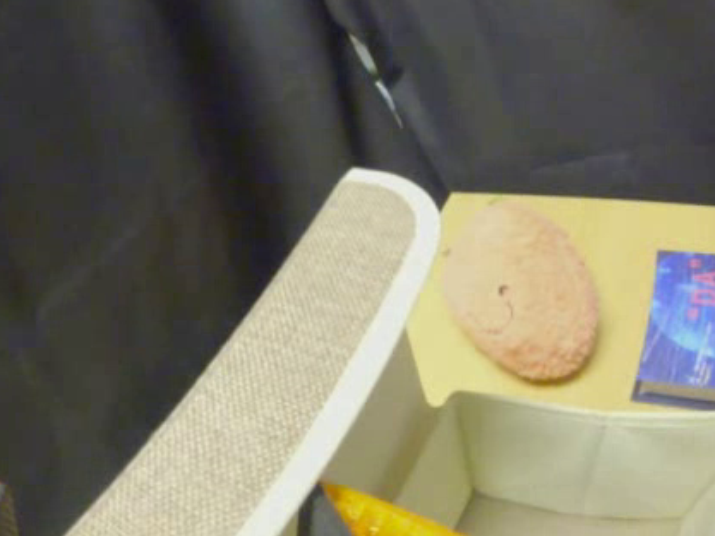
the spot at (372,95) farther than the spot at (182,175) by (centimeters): 25
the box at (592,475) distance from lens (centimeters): 31
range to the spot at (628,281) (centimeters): 57
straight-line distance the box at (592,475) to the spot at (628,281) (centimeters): 32
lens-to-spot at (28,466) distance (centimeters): 46
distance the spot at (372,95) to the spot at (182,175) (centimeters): 39
